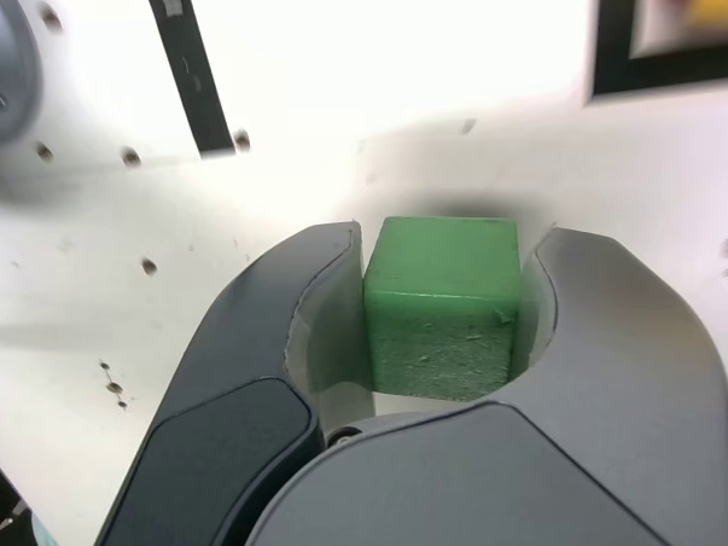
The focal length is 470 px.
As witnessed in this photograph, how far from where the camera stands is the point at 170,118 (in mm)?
236

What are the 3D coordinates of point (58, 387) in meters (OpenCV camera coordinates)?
(-0.230, 0.086, 0.350)

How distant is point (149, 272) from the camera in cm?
28.6

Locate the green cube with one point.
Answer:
(444, 306)

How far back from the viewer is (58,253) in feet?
0.942

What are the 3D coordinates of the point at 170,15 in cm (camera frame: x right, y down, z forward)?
(-8.8, -11.7, 21.2)

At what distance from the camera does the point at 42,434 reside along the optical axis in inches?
15.03

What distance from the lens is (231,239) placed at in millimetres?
267

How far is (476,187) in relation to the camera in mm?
234

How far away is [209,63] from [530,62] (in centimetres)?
14.7

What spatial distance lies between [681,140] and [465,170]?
0.316 ft

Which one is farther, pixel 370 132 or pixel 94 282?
pixel 94 282

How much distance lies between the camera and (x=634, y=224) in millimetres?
232

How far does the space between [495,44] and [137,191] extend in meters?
0.199

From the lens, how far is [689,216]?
22.7 centimetres

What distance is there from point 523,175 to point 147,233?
20.9cm

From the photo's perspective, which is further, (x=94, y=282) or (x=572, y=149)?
(x=94, y=282)

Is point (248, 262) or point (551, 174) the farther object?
point (248, 262)
